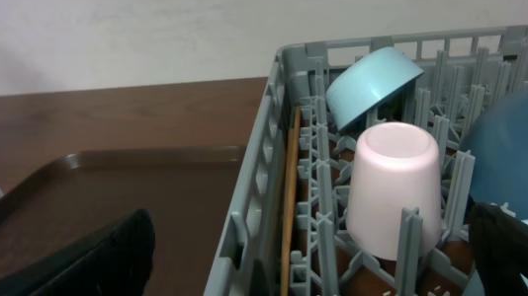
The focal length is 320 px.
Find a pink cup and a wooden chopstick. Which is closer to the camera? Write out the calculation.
Pink cup: at (396, 182), depth ≈ 21.2 cm
Wooden chopstick: at (295, 129), depth ≈ 41.1 cm
Compare the depths: 21.2 < 41.1
Answer: pink cup
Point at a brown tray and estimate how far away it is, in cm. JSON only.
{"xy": [88, 188], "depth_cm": 38.3}
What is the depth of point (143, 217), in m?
0.092
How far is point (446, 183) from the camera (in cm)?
31.0
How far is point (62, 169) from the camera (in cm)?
41.9
